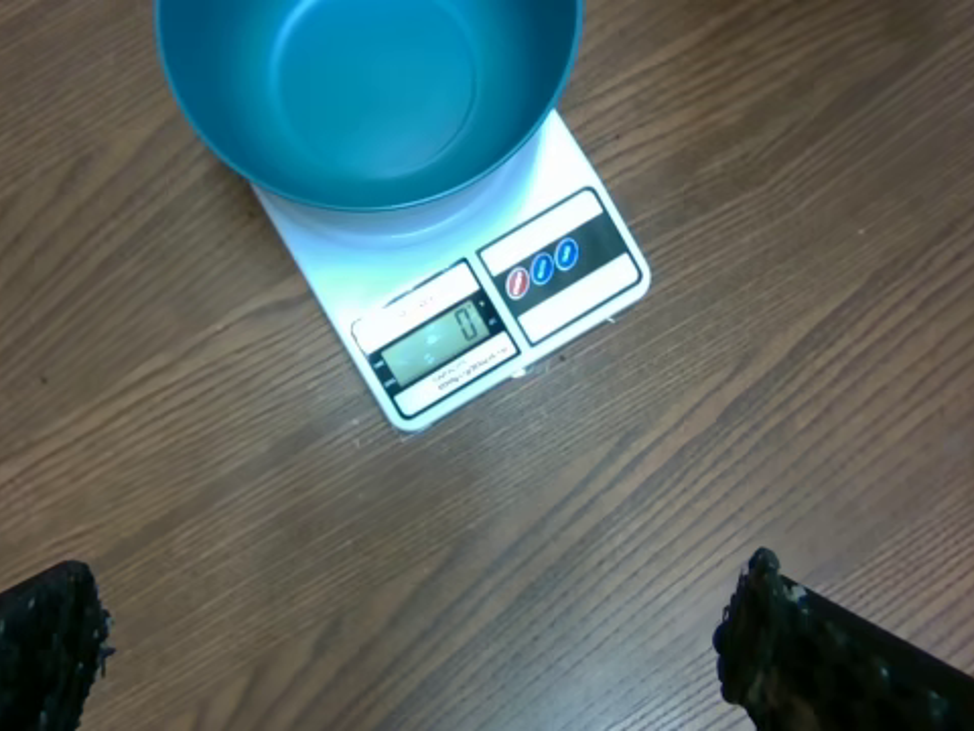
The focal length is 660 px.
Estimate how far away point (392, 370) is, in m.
0.329
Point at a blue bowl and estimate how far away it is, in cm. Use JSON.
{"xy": [364, 100], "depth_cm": 32.1}
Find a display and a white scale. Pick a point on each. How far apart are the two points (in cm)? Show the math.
Display: at (457, 331), depth ≈ 33.0 cm
White scale: at (467, 281), depth ≈ 32.9 cm
Gap in the image plane ≈ 2.6 cm
Depth gap = 33.0 − 32.9 = 0.1 cm
Distance = √(gap in the image plane² + depth gap²) = √(2.6² + 0.1²) = 2.6 cm
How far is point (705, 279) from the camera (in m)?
0.349
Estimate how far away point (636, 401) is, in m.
0.344
